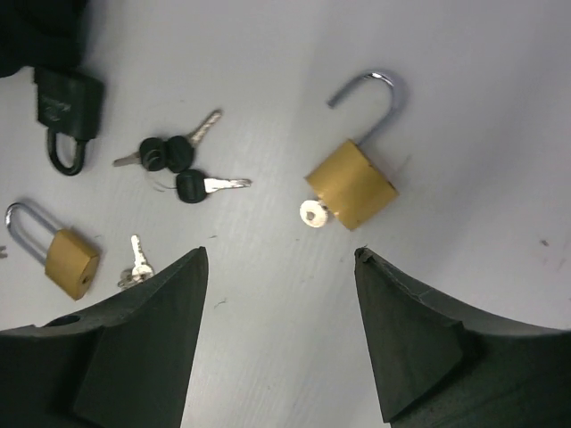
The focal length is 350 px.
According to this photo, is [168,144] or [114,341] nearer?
[114,341]

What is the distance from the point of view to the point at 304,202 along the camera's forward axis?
0.245 m

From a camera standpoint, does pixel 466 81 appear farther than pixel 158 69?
No

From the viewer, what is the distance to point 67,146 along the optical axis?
1.028 feet

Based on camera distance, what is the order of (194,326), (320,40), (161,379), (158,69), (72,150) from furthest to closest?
(72,150)
(158,69)
(320,40)
(194,326)
(161,379)

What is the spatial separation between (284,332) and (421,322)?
0.216m

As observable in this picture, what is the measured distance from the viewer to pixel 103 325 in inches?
2.75

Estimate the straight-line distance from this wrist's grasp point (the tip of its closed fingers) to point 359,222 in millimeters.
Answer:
93

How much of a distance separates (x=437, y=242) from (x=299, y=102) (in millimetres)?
131

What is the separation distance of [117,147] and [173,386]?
0.815 feet

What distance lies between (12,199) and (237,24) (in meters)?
0.297

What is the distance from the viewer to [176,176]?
28.2 centimetres

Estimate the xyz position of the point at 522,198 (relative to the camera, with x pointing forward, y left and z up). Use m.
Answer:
(0.205, -0.141, 0.010)

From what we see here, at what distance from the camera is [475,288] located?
22.5 cm

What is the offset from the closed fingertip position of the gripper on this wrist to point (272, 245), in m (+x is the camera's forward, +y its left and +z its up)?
(0.117, 0.008, -0.006)

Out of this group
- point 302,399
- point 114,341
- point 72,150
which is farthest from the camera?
point 72,150

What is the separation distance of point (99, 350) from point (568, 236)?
0.244 m

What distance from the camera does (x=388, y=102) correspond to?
8.61 inches

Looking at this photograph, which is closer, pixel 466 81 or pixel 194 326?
pixel 194 326

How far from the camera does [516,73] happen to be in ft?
0.635

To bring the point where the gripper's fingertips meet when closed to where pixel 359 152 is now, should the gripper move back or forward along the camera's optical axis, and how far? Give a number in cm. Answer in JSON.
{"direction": "forward", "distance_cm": 6.7}

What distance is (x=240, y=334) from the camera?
29.5 centimetres

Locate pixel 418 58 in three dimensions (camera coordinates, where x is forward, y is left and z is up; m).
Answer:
(0.208, -0.080, 0.094)

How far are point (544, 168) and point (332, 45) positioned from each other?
0.147 m

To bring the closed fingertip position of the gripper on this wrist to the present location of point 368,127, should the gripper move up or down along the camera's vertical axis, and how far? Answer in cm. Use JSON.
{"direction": "up", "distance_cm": 7.3}

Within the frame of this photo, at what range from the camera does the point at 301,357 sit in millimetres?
280

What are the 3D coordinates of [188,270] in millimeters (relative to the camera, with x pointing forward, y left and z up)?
(118, 33, -19)
